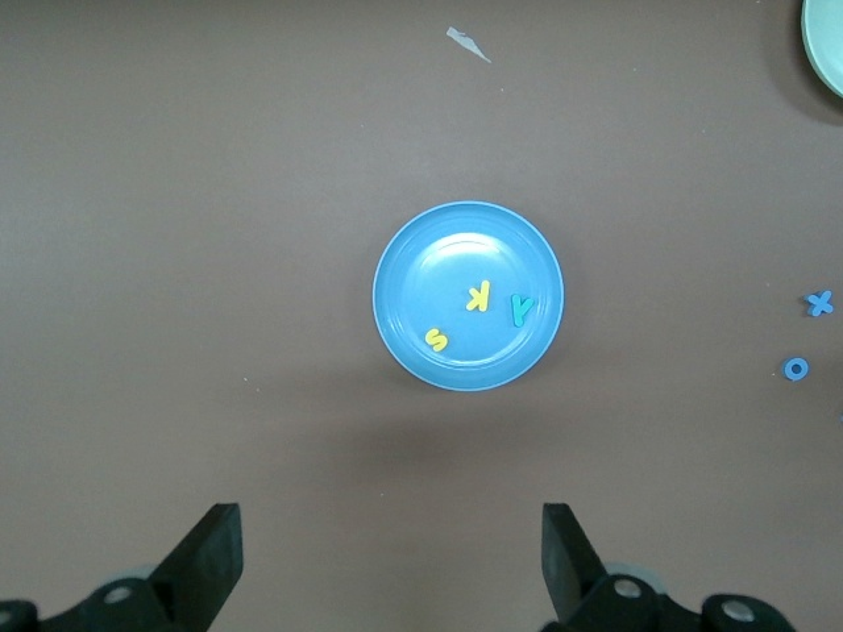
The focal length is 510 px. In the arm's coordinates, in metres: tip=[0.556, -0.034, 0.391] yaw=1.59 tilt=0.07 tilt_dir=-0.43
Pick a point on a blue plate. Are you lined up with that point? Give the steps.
Blue plate: at (402, 310)
Where the gripper would land: (427, 324)
Offset right in the picture ~ -0.027 m
Offset up in the picture ~ 0.017 m
Picture right, in the arm's axes = (cos(yaw), sin(yaw)) = (cos(1.59), sin(1.59)) = (-0.019, 1.000)
Picture up, in the arm's axes = (-sin(yaw), cos(yaw)) = (-1.000, -0.019)
Move = offset right * picture right + offset up * picture up = -0.027 * (-0.019, 1.000) + 0.017 * (-1.000, -0.019) = (-0.016, -0.027) m
New position = tip + move = (0.556, -0.034) + (-0.016, -0.027) = (0.540, -0.061) m
Distance to move = sqrt((-0.016)**2 + (-0.027)**2) = 0.031 m
Lined up (within 0.02 m)? 0.031 >= 0.02, so no
